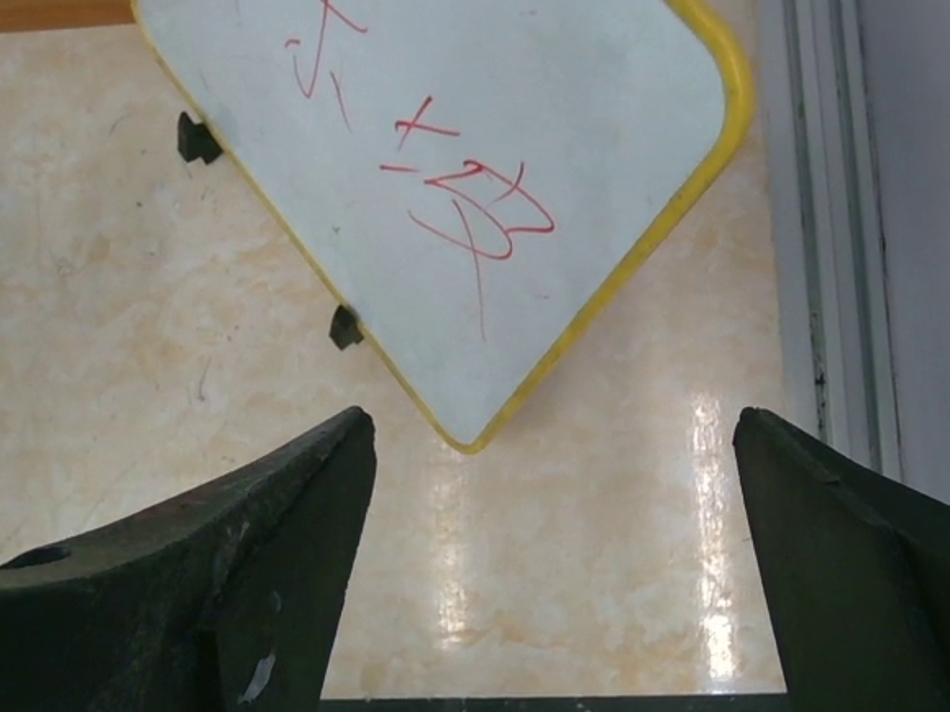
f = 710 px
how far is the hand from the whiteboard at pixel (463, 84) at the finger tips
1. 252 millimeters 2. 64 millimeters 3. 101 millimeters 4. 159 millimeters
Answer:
4
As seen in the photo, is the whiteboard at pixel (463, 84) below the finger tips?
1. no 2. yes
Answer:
1
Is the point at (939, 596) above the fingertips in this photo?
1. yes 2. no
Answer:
2
